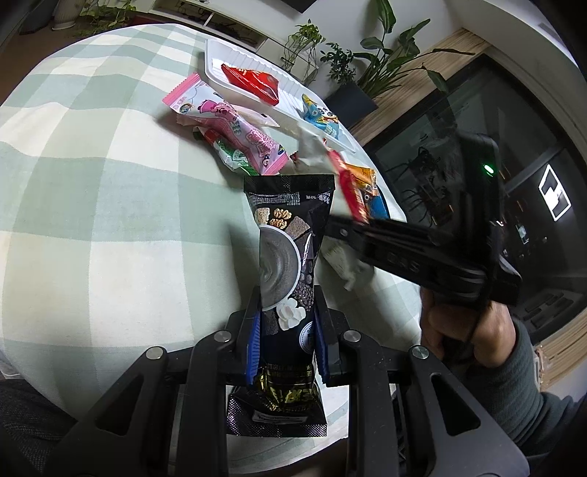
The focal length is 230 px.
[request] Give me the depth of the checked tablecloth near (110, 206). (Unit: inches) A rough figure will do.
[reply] About 4 inches
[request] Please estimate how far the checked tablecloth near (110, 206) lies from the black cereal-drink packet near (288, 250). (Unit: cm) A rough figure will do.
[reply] About 10 centimeters
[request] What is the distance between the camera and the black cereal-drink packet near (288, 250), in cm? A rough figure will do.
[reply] About 10 centimeters
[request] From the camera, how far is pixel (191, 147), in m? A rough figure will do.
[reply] About 0.16 meters
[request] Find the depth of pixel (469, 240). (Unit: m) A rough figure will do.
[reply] About 0.10 meters
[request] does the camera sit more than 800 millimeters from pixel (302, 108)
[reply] Nope
